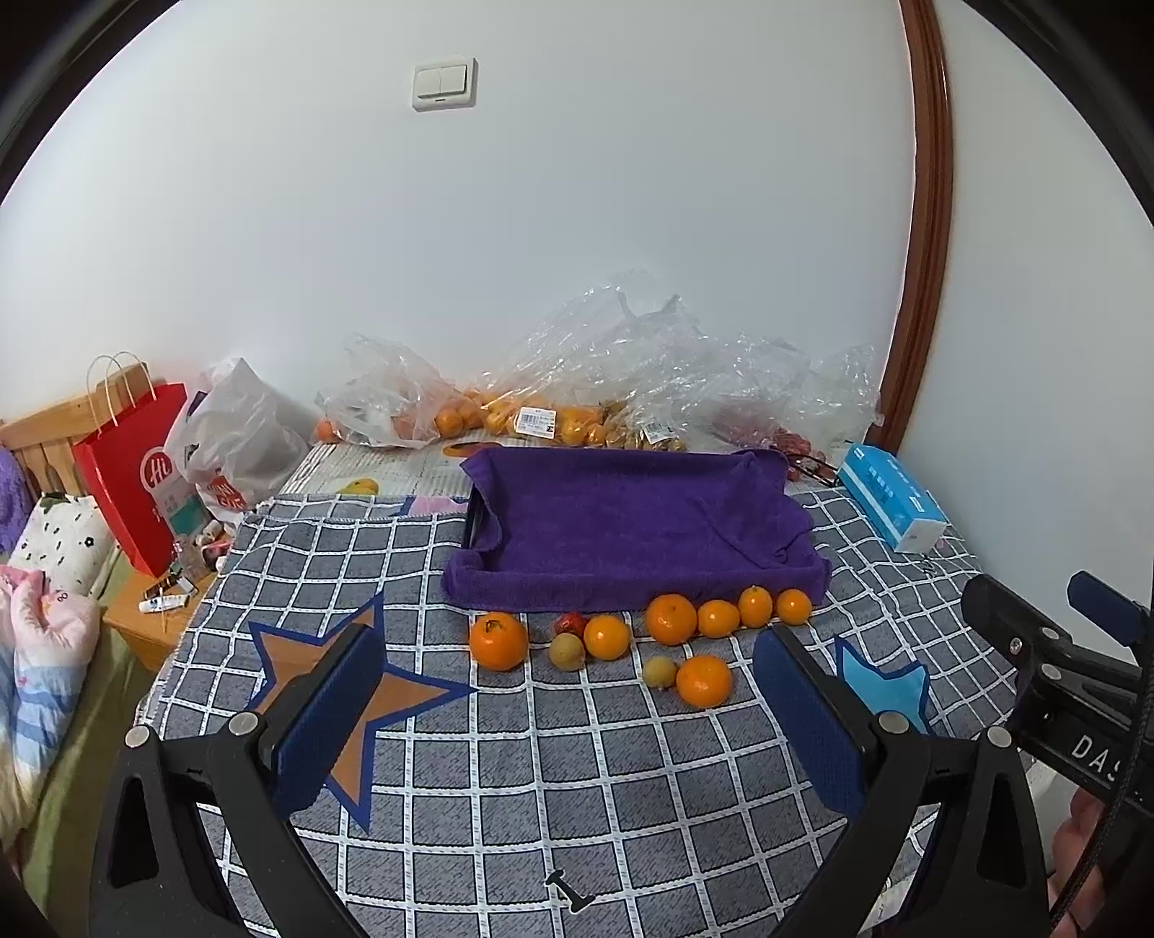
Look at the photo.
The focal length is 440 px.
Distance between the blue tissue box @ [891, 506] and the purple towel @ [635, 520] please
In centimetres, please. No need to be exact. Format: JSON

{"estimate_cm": 32}

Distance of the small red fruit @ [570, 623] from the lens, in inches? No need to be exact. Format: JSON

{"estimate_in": 13}

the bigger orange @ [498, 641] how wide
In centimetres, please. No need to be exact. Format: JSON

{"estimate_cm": 4}

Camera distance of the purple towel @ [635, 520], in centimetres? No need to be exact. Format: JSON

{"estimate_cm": 46}

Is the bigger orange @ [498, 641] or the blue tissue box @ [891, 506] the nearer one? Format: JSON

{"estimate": "bigger orange"}

